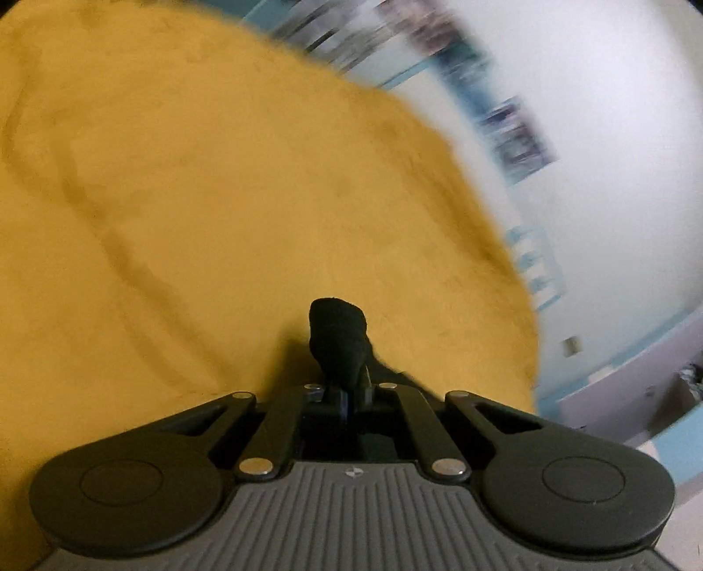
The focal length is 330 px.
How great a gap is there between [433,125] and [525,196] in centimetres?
64.5

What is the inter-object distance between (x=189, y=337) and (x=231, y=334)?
0.90 inches

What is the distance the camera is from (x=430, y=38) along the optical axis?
4.425 ft

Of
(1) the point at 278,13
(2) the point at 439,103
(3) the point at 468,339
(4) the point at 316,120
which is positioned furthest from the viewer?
(2) the point at 439,103

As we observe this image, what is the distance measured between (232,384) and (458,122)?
70.78 inches

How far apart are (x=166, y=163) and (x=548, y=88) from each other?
199.0 centimetres

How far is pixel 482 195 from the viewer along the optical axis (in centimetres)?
165.5

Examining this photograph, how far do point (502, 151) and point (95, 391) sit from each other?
1903 millimetres

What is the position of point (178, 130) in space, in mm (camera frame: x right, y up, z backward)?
(-102, 97, -163)

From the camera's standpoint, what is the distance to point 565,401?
1685 millimetres

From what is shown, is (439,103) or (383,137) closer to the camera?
(383,137)

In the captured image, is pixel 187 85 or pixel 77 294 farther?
pixel 187 85

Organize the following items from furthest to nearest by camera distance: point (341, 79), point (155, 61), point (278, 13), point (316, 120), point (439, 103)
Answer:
point (439, 103) > point (278, 13) > point (341, 79) > point (316, 120) > point (155, 61)

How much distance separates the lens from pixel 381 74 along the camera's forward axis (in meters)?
1.478

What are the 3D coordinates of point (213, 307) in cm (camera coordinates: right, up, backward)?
(-5.9, -0.7, -13.6)

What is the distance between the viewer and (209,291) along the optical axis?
138 millimetres

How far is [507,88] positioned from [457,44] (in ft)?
1.190

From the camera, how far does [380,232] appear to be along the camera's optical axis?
43.1 centimetres

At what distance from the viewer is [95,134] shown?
10.6cm

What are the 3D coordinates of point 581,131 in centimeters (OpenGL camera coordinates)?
(132.9, 90.9, -137.4)

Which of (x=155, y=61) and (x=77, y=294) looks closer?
(x=77, y=294)

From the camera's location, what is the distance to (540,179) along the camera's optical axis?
1559 mm

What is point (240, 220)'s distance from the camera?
0.181m
